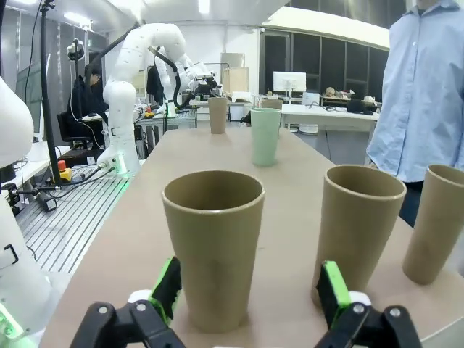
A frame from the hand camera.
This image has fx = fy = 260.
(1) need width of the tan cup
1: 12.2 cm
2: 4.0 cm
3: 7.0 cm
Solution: 3
